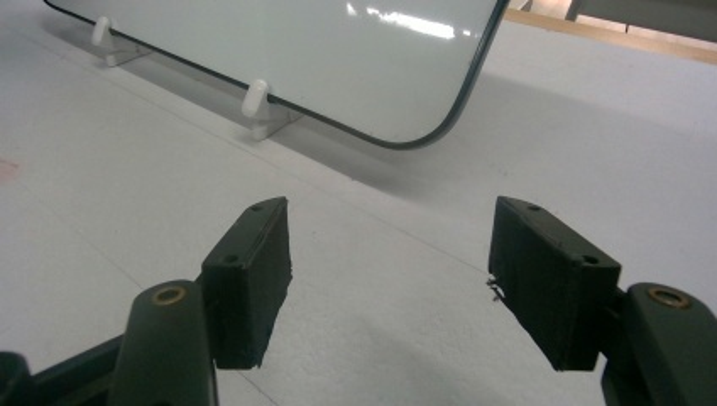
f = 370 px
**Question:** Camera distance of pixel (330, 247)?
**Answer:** It's roughly 177 millimeters from the lens.

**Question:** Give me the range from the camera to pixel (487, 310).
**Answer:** 155 millimeters from the camera.

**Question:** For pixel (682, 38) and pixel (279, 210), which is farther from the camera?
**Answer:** Pixel (682, 38) is more distant.

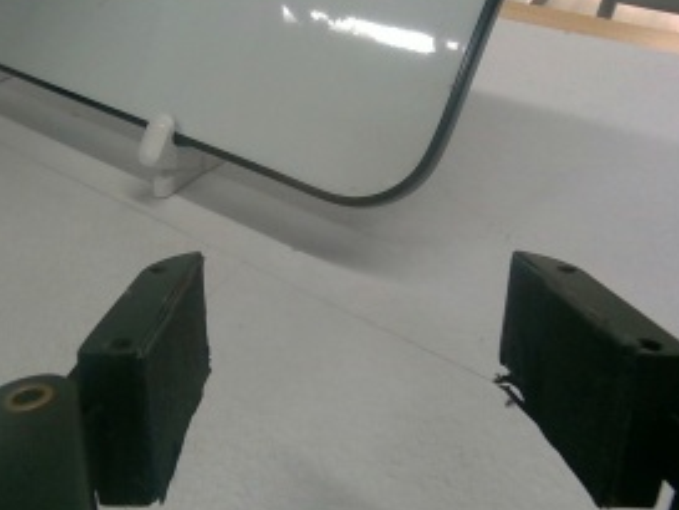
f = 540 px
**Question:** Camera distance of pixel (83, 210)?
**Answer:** It's roughly 231 millimeters from the lens.

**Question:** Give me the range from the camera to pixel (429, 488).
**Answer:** 151 millimeters from the camera.

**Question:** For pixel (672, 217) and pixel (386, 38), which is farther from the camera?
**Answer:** Pixel (672, 217) is more distant.

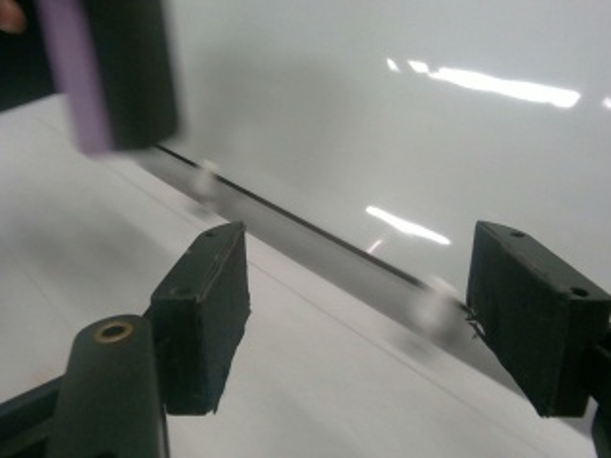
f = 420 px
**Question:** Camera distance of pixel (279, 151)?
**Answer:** It's roughly 244 millimeters from the lens.

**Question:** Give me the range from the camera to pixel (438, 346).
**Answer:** 193 millimeters from the camera.

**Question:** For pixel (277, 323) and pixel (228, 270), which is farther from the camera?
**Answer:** Pixel (277, 323) is more distant.

